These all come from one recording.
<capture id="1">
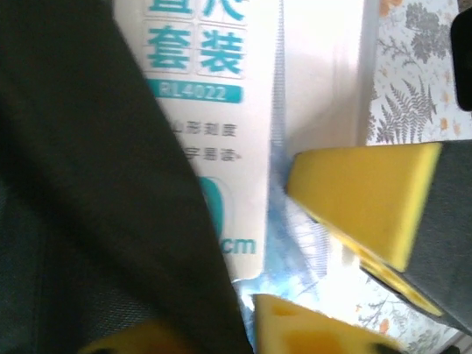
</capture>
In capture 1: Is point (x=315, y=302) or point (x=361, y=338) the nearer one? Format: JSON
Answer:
{"value": "point (x=361, y=338)"}
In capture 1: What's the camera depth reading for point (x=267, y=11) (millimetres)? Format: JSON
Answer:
{"value_mm": 100}
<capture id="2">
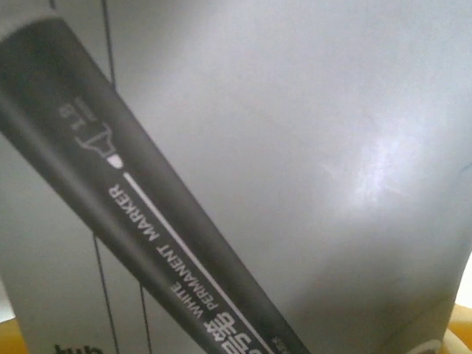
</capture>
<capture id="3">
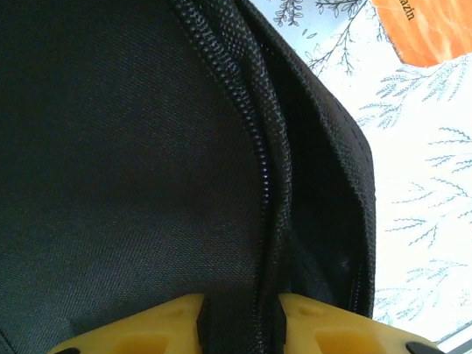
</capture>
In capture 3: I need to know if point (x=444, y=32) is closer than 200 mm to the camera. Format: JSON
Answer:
{"value": true}
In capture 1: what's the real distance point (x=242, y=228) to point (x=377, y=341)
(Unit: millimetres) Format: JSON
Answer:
{"value_mm": 44}
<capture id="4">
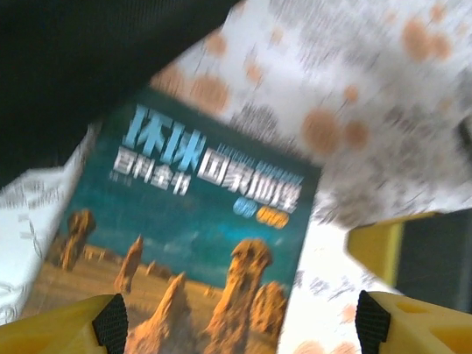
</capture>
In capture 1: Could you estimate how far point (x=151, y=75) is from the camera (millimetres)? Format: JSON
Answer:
{"value_mm": 93}
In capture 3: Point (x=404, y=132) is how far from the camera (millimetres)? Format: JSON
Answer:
{"value_mm": 200}
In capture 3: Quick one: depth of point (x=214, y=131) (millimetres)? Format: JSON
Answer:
{"value_mm": 89}
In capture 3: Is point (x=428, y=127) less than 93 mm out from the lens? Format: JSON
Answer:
{"value": false}
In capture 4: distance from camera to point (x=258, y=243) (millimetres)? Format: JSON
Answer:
{"value_mm": 245}
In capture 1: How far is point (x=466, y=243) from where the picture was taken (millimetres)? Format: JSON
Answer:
{"value_mm": 89}
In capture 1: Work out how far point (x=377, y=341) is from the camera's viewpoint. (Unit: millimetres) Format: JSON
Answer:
{"value_mm": 64}
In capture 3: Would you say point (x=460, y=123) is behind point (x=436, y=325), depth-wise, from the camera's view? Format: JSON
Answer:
{"value": false}
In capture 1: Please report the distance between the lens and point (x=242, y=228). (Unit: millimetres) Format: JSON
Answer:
{"value_mm": 96}
